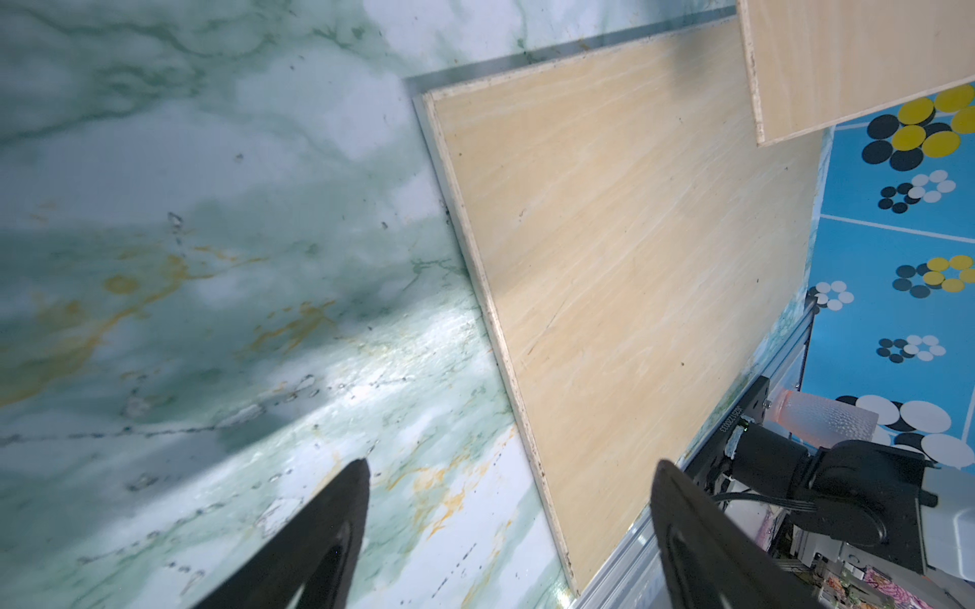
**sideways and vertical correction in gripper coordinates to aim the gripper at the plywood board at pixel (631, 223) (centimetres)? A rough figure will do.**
7 right, then 3 up

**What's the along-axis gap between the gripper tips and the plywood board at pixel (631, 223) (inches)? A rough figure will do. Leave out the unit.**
5

